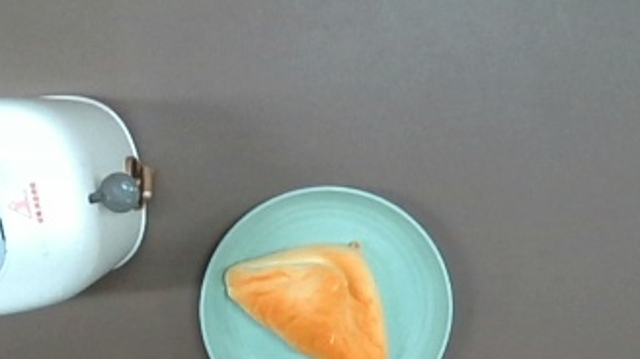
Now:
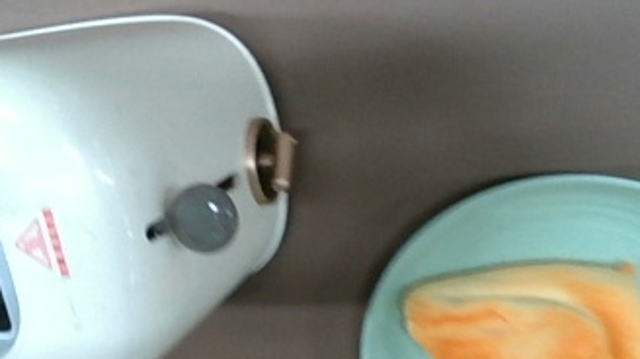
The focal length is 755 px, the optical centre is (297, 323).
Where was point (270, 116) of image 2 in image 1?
[135, 156]
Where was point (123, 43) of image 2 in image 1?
[56, 104]
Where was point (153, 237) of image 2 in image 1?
[91, 202]
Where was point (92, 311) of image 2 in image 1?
[56, 243]
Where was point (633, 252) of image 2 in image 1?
[357, 235]
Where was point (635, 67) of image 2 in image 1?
[345, 129]
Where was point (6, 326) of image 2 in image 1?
out of view
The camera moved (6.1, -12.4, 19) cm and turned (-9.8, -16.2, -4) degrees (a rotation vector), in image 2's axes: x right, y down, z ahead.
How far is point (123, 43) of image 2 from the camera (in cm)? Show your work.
Match in image 1: (56, 104)
Lens distortion: small
With the camera's turn undone = (56, 104) rotated by (9.8, 16.2, 4) degrees = (290, -41)
Disparity in x = 290 - 123 = 167 px
Pixels from centre = 290 - 297 = -7 px
Depth = (focal length × move right - pixels from centre × move ahead) / disparity = (755 × 6.1 - (-7) × 19) / 167 = (4605.5 - (-133)) / 167 = 4738.5 / 167 = 28.4 cm
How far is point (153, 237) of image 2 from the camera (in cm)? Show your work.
Match in image 1: (91, 202)
Lens distortion: small
With the camera's turn undone = (91, 202) rotated by (9.8, 16.2, 4) degrees = (319, 63)
Disparity in y = 63 - 237 = -174 px
Pixels from centre = 63 - 323 = -260 px
Depth = (focal length × move down - pixels from centre × move ahead) / disparity = (755 × (-12.4) - (-260) × 19) / (-174) = (-9362 - (-4940)) / (-174) = -4422 / (-174) = 25.4 cm
